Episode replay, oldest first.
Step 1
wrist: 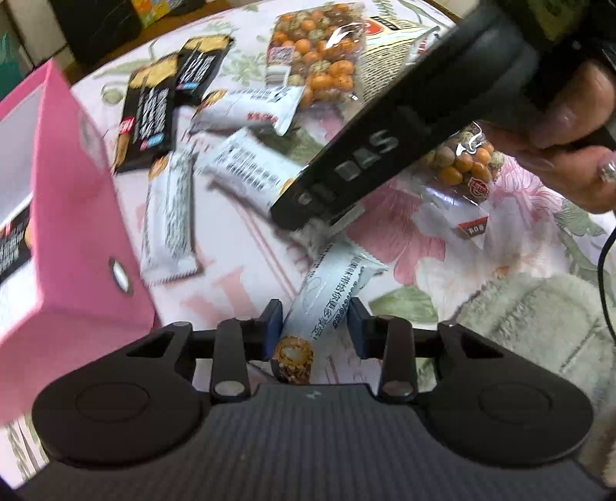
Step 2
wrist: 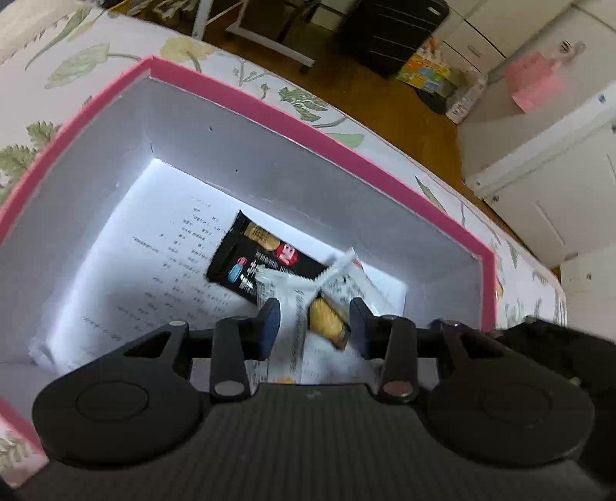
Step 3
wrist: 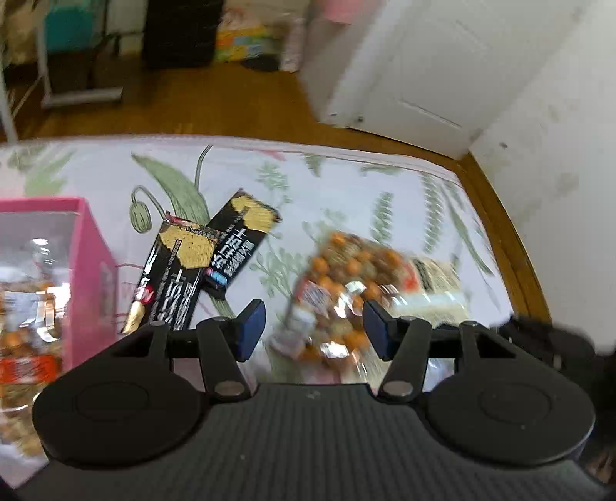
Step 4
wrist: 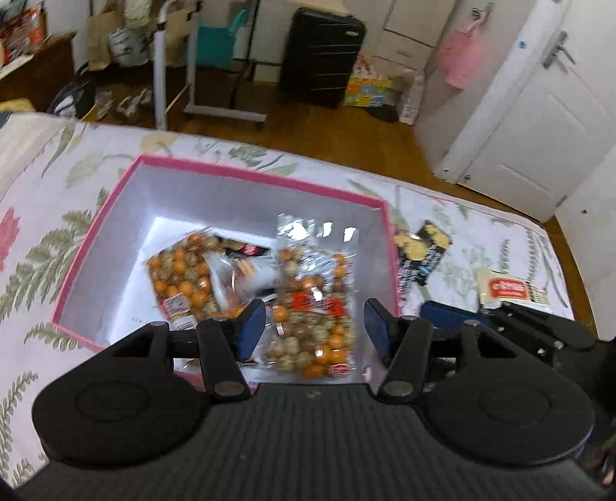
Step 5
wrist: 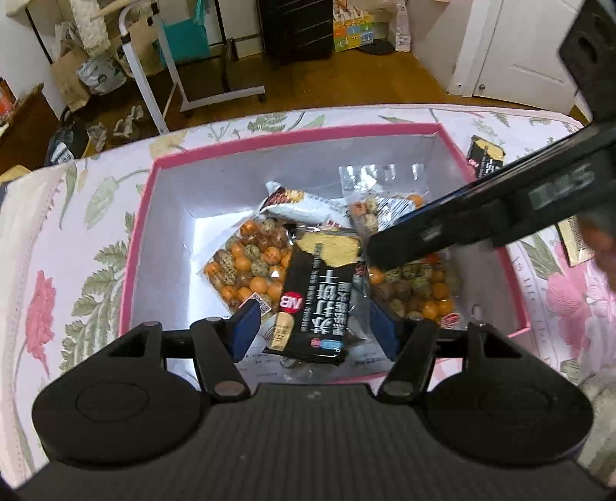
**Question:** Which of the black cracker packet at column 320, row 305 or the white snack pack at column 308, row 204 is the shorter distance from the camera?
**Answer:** It's the black cracker packet.

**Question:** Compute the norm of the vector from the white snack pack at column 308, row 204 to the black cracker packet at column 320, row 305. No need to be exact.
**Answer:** Estimated: 10 cm.

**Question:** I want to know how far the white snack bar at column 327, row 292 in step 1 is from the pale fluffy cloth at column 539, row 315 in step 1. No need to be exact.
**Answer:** Just about 15 cm.

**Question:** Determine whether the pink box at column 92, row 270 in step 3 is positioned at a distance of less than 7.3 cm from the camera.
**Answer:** no

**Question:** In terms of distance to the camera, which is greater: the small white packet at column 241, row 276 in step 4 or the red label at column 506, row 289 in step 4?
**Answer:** Looks like the red label.

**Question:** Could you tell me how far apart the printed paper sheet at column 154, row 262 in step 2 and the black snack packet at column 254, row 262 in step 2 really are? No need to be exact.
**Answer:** ~8 cm

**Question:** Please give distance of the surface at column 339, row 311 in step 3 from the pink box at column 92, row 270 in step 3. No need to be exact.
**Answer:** Roughly 21 cm in a straight line.

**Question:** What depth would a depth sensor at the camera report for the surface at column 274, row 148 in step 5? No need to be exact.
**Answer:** 26 cm.

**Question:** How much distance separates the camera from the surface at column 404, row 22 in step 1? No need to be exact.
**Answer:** Roughly 25 cm from the viewpoint.

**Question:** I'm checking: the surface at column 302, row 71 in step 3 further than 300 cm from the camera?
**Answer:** no

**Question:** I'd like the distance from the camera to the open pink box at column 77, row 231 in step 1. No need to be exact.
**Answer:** 11 cm or so.

